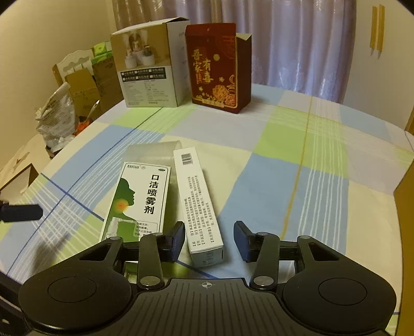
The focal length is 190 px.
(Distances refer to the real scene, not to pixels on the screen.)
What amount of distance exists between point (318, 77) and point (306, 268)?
1340 mm

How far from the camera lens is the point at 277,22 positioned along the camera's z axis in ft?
2.786

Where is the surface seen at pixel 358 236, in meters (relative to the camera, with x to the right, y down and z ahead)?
(0.169, 0.064, 0.159)

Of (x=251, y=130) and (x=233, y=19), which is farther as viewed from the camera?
(x=233, y=19)

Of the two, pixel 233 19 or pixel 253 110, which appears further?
pixel 233 19

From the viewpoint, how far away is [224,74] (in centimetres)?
29.2

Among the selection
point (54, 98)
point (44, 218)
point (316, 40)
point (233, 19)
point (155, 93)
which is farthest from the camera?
point (233, 19)

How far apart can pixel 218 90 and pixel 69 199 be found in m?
0.303

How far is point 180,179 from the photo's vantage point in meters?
0.183

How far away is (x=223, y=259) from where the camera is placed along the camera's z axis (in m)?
0.165

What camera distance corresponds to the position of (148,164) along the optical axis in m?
0.206

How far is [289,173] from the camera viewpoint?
0.756 feet

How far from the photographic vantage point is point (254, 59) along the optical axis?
1.089 metres

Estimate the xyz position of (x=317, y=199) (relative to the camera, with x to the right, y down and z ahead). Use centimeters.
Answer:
(12.9, 2.4, 20.0)

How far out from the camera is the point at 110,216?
0.509 ft

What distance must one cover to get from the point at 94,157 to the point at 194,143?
6.75 inches

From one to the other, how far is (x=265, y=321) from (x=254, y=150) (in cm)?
24.4

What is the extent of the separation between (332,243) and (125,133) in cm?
35.6

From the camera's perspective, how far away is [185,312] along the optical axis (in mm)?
43

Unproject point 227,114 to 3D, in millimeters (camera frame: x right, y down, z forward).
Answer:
(38, -120, 342)

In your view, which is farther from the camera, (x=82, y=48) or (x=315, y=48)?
(x=82, y=48)

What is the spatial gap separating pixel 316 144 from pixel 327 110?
15.4 cm

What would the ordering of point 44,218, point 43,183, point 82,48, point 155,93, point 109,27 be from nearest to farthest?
point 44,218, point 43,183, point 155,93, point 82,48, point 109,27
